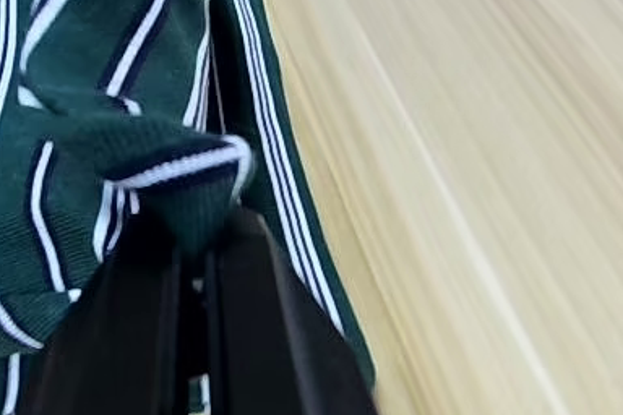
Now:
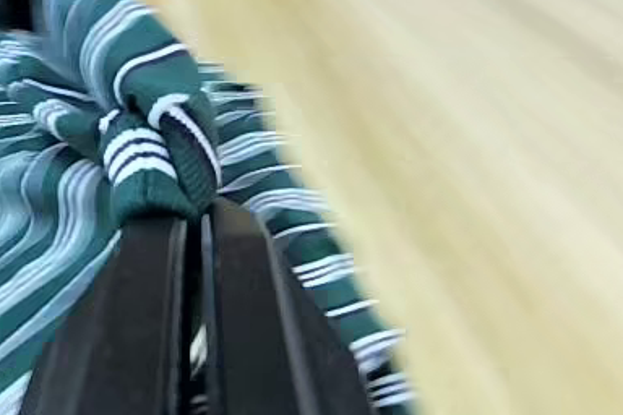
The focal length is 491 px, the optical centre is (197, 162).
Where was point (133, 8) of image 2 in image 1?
moved
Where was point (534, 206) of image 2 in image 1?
[328, 61]
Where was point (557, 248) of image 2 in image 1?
[334, 101]
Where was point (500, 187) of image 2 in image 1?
[304, 39]
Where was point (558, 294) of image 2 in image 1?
[319, 140]
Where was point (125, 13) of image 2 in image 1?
moved
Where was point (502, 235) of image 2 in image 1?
[288, 84]
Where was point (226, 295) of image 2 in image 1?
on the gripper
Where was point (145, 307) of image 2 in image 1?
on the gripper
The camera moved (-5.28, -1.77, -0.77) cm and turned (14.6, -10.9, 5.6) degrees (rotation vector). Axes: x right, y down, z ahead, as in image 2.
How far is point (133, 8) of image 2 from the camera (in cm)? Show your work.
Match in image 1: it moved, so can't triangulate
Estimated depth ≈ 12.4 cm
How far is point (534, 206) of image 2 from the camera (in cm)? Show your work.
Match in image 1: (328, 61)
Lens distortion: small
Without the rotation = (328, 61) rotated by (-14.6, 10.9, -5.6) degrees = (425, 168)
Shift in x = 425 - 534 = -109 px
Pixels from centre = 425 - 197 = 228 px
Depth = (focal length * move right - pixels from centre * move ahead) / shift = (491 * (-5.28) - 228 * (-0.77)) / (-109) = (-2592.48 - (-175.56)) / (-109) = -2416.92 / (-109) = 22.2 cm
